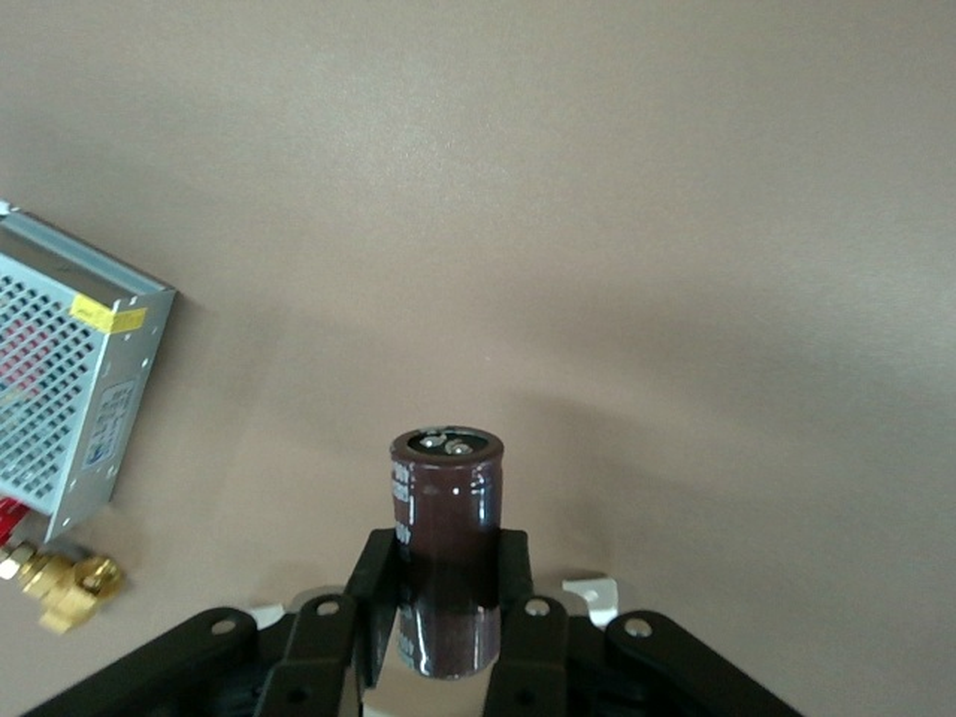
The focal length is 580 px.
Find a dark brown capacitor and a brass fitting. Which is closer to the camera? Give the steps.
Dark brown capacitor: pixel (445, 501), depth ≈ 14.5 cm
Brass fitting: pixel (60, 587), depth ≈ 29.7 cm
Depths: 14.5 < 29.7
Answer: dark brown capacitor
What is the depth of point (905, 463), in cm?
25.0
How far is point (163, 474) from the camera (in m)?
0.300
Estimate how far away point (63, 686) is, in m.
0.342
